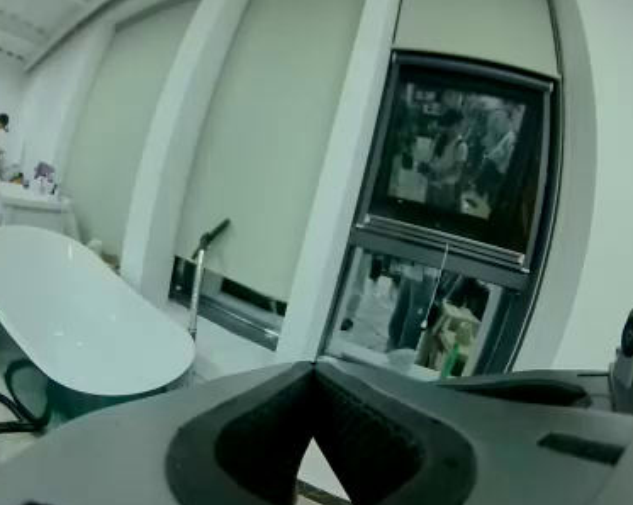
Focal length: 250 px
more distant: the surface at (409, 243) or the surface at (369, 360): the surface at (369, 360)
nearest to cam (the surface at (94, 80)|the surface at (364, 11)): the surface at (364, 11)
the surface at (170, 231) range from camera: 1238 mm
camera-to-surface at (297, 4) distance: 1048 mm
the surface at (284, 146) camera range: 1059 mm
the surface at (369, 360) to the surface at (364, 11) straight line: 1556 mm
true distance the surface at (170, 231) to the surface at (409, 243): 1171 mm
